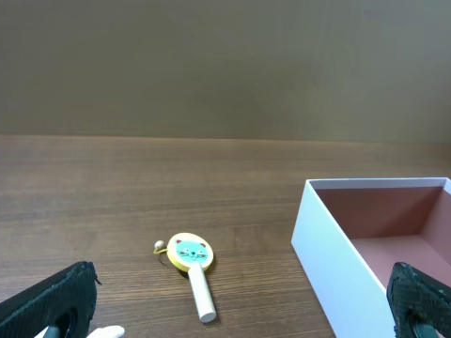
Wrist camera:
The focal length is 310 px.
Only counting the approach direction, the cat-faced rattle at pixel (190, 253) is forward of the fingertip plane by 173 mm.
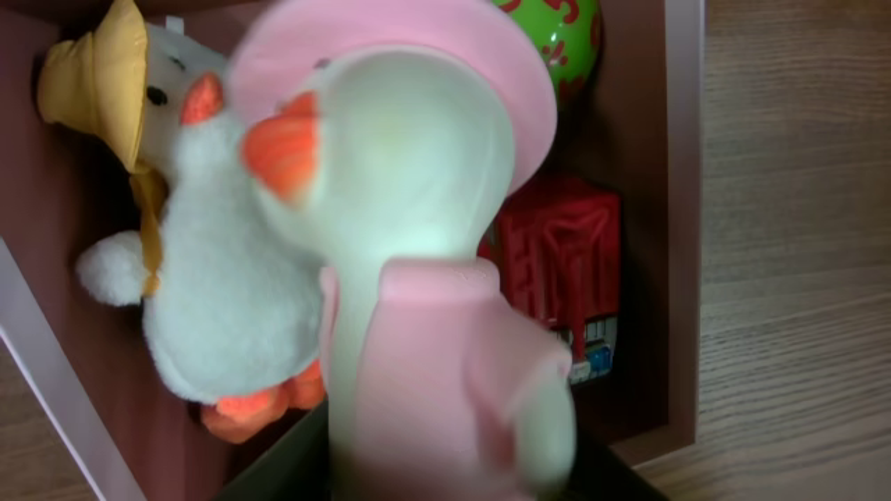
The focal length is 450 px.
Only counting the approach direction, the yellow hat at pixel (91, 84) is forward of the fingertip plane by 68 mm.
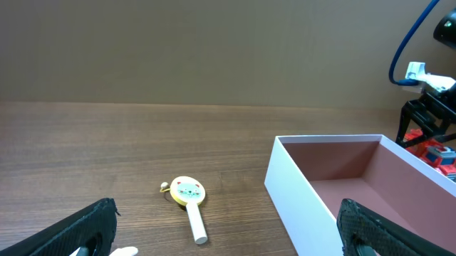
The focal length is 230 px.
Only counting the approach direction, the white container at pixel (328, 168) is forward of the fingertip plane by 241 mm.
